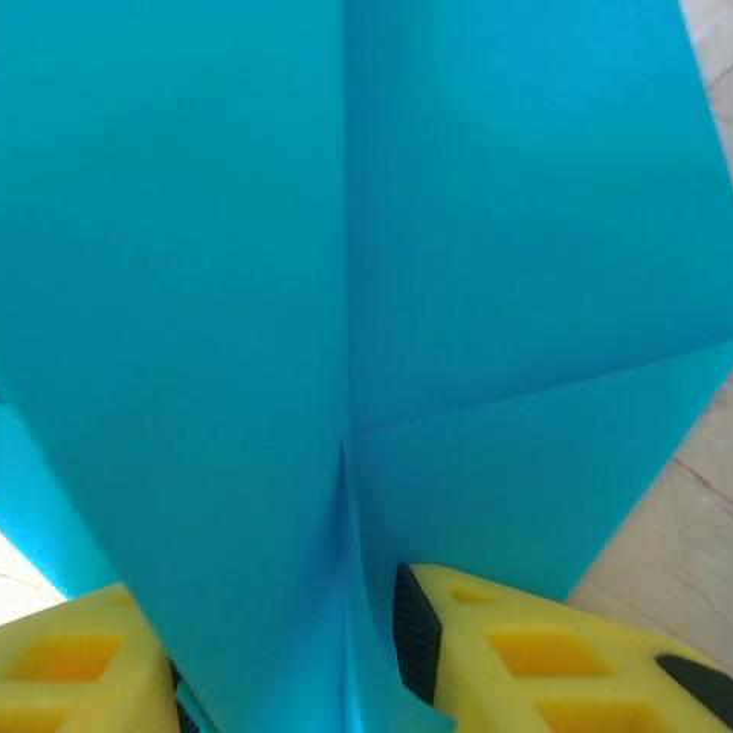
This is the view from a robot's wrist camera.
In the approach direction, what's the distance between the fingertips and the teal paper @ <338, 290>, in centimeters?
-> 0.6 centimeters
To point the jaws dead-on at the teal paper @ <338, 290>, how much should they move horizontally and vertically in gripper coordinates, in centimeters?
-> right by 0.4 centimeters, up by 4.7 centimeters
